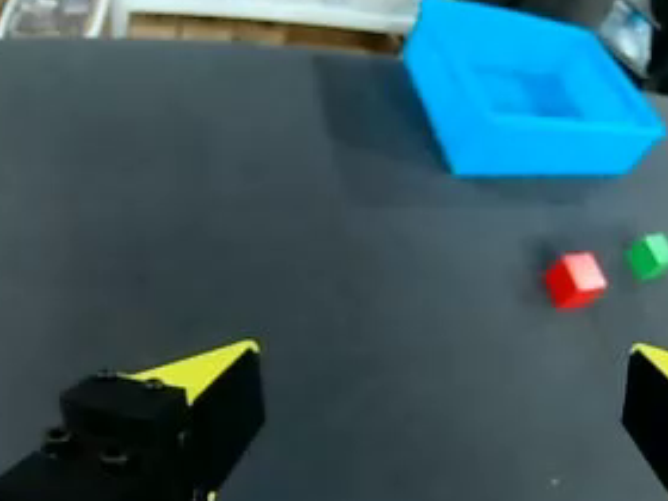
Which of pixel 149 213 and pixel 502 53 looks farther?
pixel 502 53

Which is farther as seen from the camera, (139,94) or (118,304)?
(139,94)

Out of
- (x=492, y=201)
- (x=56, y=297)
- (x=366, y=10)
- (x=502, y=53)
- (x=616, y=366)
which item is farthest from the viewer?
(x=366, y=10)

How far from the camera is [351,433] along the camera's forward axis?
0.263m

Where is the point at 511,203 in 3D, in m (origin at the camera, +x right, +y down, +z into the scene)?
(0.145, -0.037, 0.394)

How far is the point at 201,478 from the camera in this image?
0.089 meters

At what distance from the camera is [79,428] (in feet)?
0.261

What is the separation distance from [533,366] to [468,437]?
7.4 cm

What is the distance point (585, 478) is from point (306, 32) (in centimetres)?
159.5

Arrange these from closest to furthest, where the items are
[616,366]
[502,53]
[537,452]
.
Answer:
[537,452] → [616,366] → [502,53]

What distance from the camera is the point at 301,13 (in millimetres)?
1457

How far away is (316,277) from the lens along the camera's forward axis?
1.016 feet

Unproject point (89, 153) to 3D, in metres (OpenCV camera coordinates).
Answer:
(-0.167, -0.056, 0.307)

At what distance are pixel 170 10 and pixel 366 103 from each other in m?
1.230

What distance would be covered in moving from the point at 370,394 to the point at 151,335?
124 mm

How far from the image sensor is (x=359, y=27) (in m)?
1.545

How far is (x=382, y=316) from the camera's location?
1.009 feet

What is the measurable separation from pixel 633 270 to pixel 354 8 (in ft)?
4.548

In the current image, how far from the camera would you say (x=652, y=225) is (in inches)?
17.00

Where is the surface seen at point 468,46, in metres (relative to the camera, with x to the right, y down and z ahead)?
(0.133, -0.206, 0.467)

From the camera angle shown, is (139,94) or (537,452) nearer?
(537,452)

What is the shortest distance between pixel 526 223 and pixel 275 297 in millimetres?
215

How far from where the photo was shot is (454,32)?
1.472 feet
